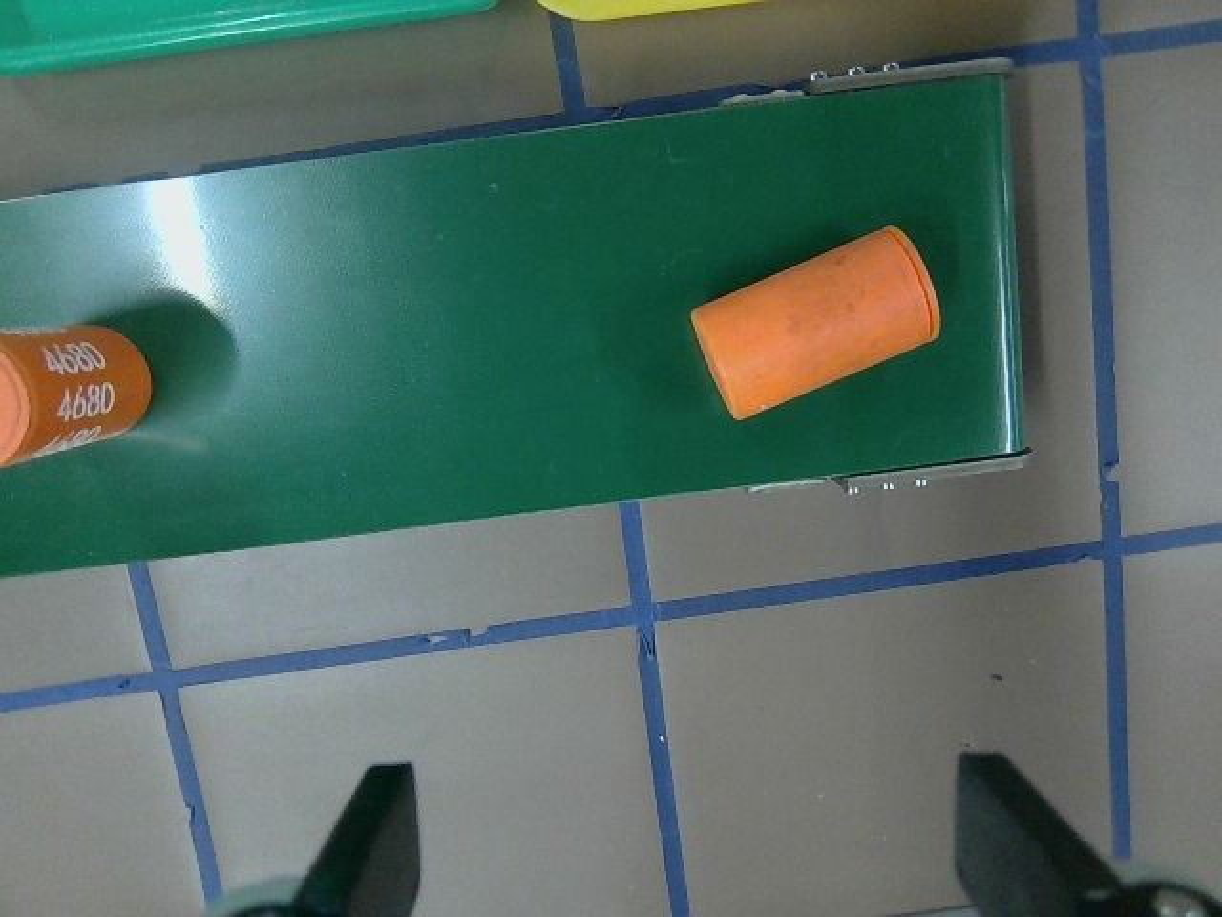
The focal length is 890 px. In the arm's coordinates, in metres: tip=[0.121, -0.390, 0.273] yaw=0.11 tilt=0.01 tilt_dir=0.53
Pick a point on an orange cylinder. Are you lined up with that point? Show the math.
Orange cylinder: at (816, 323)
Going straight down, the gripper lands at: (636, 514)
Offset right in the picture ≈ 0.065 m
Offset up in the picture ≈ 0.087 m
Picture right, in the arm's axes = (cos(yaw), sin(yaw)) = (cos(0.11), sin(0.11)) = (0.994, 0.110)
Picture up, in the arm's axes = (-sin(yaw), cos(yaw)) = (-0.110, 0.994)
Move = offset right × picture right + offset up × picture up = 0.065 × (0.994, 0.110) + 0.087 × (-0.110, 0.994) = (0.055, 0.094) m
Goal = tip + move = (0.121, -0.390) + (0.055, 0.094) = (0.176, -0.296) m
Distance to move = √(0.055² + 0.094²) = 0.109 m
Lined up (within 0.02 m)? 0.109 ≥ 0.02, so no
